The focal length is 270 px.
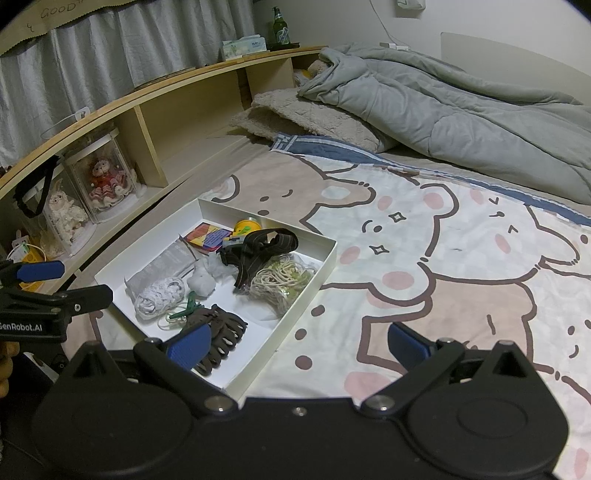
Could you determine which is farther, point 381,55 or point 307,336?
point 381,55

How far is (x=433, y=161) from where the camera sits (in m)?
0.704

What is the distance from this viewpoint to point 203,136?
1004 mm

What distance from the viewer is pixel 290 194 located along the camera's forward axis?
2.019 feet

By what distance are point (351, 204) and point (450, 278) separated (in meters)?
0.264

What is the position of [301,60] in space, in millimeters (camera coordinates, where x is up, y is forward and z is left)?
(949, 1078, -4)

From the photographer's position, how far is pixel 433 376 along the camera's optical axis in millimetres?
63

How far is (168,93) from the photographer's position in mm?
792

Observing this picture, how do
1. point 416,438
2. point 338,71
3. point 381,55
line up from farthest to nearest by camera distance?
point 381,55
point 338,71
point 416,438

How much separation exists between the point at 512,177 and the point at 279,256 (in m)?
0.667

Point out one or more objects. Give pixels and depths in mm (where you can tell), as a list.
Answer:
- white shallow box (325,266): 395 mm
- white lace roll (159,297)
- bear-print sheet (424,240): 453 mm
- black strap (266,243): 421 mm

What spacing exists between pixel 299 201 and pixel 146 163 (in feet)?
1.504

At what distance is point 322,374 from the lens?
0.302 meters

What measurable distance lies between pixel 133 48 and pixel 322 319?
3.599 feet

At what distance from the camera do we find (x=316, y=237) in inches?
17.13

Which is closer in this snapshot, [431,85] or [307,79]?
[431,85]

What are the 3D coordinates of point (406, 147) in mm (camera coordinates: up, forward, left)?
(360, 802, -344)

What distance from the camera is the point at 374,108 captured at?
680 mm
